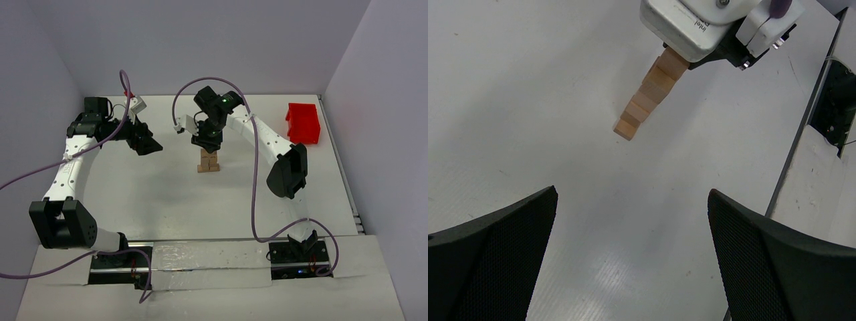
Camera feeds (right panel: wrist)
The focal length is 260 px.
Prompt: How far off is the tower at (645, 100) from whoever took this picture (m)?
Response: about 0.322m

Prompt: Find the left/right offset of the tower at (645, 100) relative to the tips of the gripper. (Unit: m)
Response: right by 0.009m

